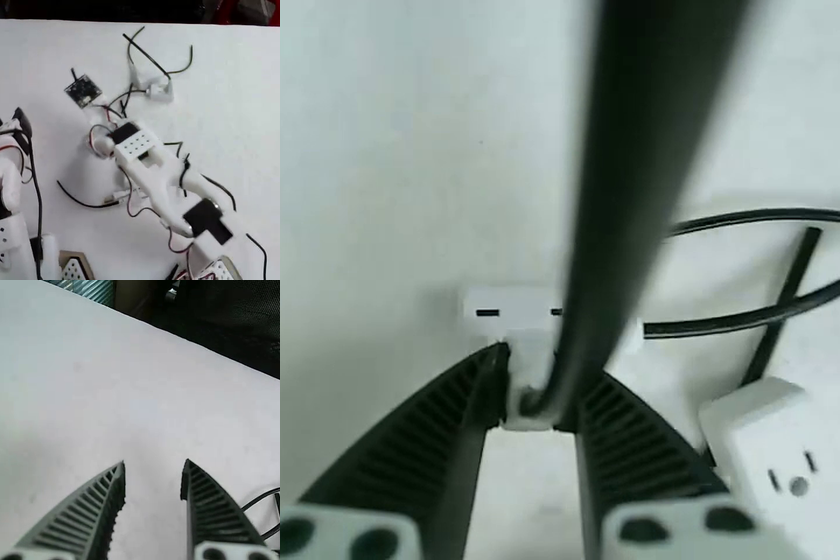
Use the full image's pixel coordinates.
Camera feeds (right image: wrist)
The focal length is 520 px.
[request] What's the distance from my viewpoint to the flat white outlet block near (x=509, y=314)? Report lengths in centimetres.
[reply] 15.5 centimetres
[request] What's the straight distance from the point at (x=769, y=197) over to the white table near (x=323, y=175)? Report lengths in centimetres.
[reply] 14.9 centimetres
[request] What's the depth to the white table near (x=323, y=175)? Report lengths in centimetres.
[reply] 17.2 centimetres
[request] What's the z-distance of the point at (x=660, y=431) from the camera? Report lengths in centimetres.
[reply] 9.9 centimetres
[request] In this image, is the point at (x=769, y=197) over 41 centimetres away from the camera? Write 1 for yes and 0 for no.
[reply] 0
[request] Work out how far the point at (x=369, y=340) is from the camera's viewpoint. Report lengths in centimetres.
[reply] 16.7 centimetres
